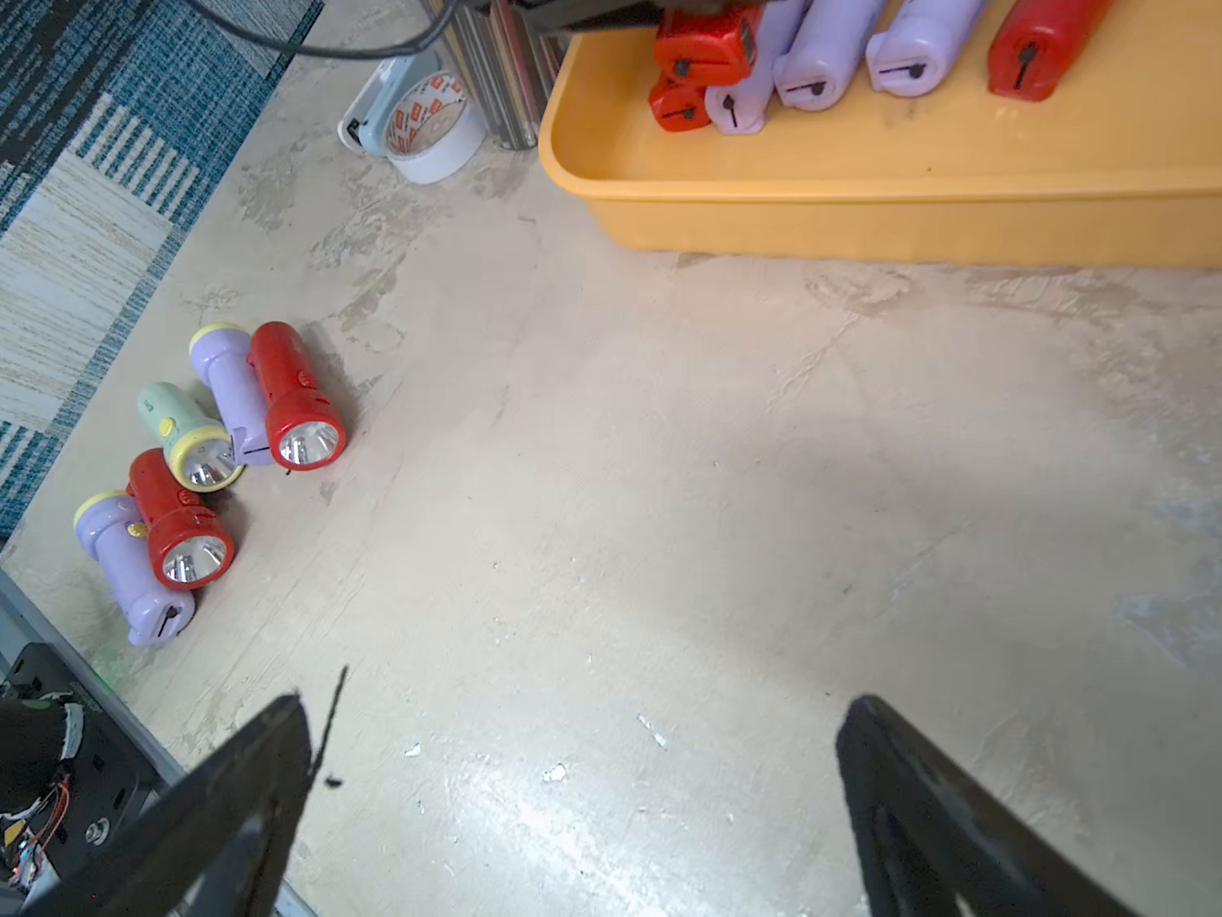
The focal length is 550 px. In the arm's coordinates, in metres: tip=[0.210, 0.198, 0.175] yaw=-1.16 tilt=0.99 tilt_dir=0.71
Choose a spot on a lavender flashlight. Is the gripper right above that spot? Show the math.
Lavender flashlight: pixel (914, 53)
Going straight down, the gripper lands at: (736, 727)
Gap right in the image ~ 0.127 m
Gap up in the image ~ 0.283 m
Image right, in the arm's axes = (cos(yaw), sin(yaw)) = (cos(-1.16), sin(-1.16)) = (0.399, -0.917)
Image up, in the arm's axes = (-sin(yaw), cos(yaw)) = (0.917, 0.399)
Move = gap right * image right + gap up * image up = 0.127 * (0.399, -0.917) + 0.283 * (0.917, 0.399) = (0.310, -0.004) m
Goal = tip + move = (0.210, 0.198) + (0.310, -0.004) = (0.520, 0.194) m
Distance to move = sqrt(0.310**2 + (-0.004)**2) = 0.310 m
Lined up (within 0.02 m)? 0.310 >= 0.02, so no
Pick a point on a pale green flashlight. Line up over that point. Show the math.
Pale green flashlight: pixel (198, 446)
Going straight down, the gripper lands at: (736, 727)
Gap right in the image ~ -0.355 m
Gap up in the image ~ 0.162 m
Image right, in the arm's axes = (cos(yaw), sin(yaw)) = (cos(-1.16), sin(-1.16)) = (0.399, -0.917)
Image up, in the arm's axes = (-sin(yaw), cos(yaw)) = (0.917, 0.399)
Move = gap right * image right + gap up * image up = -0.355 * (0.399, -0.917) + 0.162 * (0.917, 0.399) = (0.007, 0.390) m
Goal = tip + move = (0.210, 0.198) + (0.007, 0.390) = (0.217, 0.588) m
Distance to move = sqrt(0.007**2 + 0.390**2) = 0.390 m
Lined up already (within 0.02 m)? 0.390 >= 0.02, so no
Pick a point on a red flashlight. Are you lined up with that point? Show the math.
Red flashlight: pixel (306, 433)
Going straight down, the gripper lands at: (736, 727)
Gap right in the image ~ -0.257 m
Gap up in the image ~ 0.159 m
Image right, in the arm's axes = (cos(yaw), sin(yaw)) = (cos(-1.16), sin(-1.16)) = (0.399, -0.917)
Image up, in the arm's axes = (-sin(yaw), cos(yaw)) = (0.917, 0.399)
Move = gap right * image right + gap up * image up = -0.257 * (0.399, -0.917) + 0.159 * (0.917, 0.399) = (0.043, 0.299) m
Goal = tip + move = (0.210, 0.198) + (0.043, 0.299) = (0.253, 0.497) m
Distance to move = sqrt(0.043**2 + 0.299**2) = 0.302 m
Lined up (within 0.02 m)? 0.302 >= 0.02, so no
